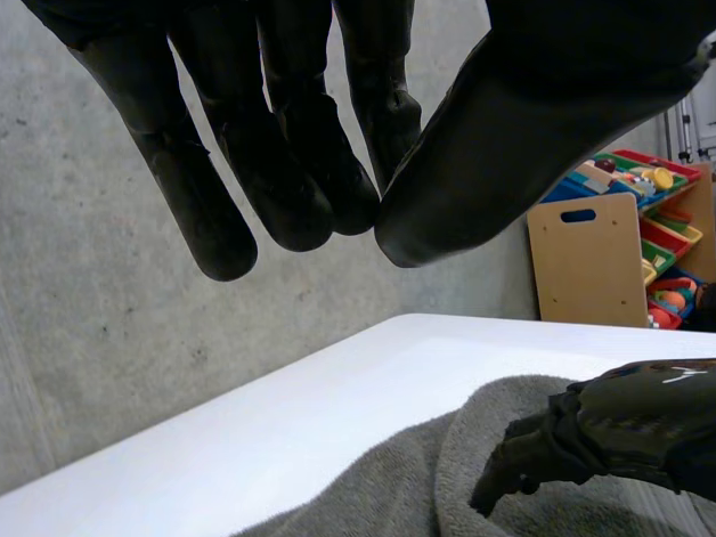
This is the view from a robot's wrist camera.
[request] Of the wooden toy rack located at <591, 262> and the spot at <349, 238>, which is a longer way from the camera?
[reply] The wooden toy rack located at <591, 262>.
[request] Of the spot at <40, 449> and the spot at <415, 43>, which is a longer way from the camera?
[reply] The spot at <415, 43>.
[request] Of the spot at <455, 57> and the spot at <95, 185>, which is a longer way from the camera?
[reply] The spot at <455, 57>.
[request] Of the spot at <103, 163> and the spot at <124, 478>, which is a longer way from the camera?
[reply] The spot at <103, 163>.
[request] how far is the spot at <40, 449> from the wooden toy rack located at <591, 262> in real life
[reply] 120.7 cm.
